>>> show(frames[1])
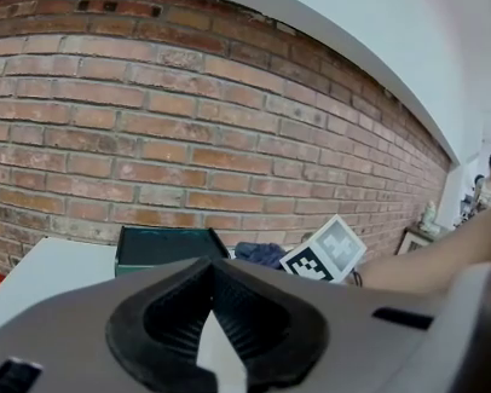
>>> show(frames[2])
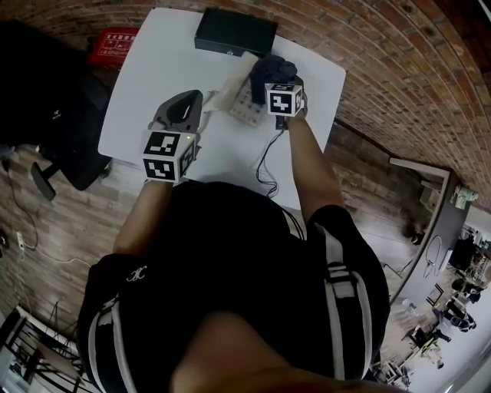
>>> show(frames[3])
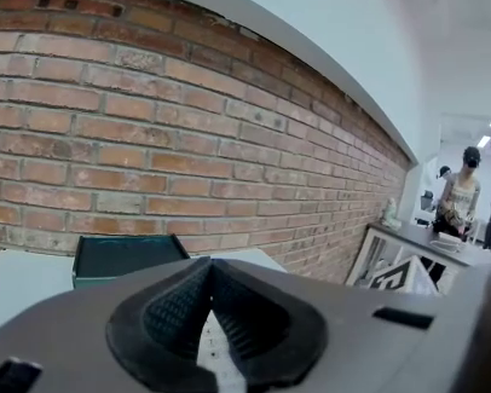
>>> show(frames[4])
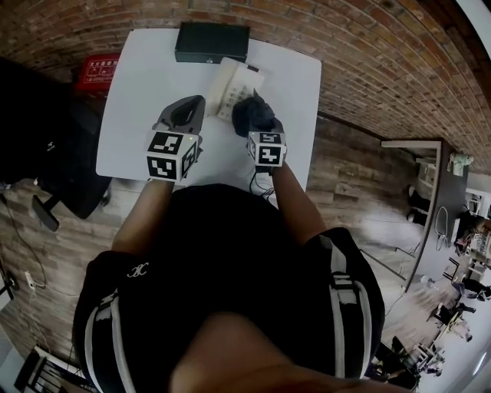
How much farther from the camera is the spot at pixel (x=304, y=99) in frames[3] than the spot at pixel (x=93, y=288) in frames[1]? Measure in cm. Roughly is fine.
56 cm.
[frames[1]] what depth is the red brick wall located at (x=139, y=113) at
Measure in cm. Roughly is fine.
35 cm.
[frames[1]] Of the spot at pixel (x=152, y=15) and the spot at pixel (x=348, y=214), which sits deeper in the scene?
The spot at pixel (x=348, y=214).
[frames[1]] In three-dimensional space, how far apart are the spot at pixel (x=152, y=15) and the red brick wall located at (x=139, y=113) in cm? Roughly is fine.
26 cm.
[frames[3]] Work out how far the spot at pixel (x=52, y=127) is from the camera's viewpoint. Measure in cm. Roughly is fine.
24 cm.
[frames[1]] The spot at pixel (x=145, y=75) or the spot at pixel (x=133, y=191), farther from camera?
The spot at pixel (x=133, y=191).
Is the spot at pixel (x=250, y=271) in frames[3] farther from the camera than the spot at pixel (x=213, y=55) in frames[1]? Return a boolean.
False
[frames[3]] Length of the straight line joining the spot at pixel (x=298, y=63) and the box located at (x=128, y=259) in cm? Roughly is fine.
80 cm.
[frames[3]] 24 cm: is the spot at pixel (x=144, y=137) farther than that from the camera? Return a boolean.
True
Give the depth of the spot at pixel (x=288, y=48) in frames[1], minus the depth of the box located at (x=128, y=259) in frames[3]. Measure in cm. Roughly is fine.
10 cm.
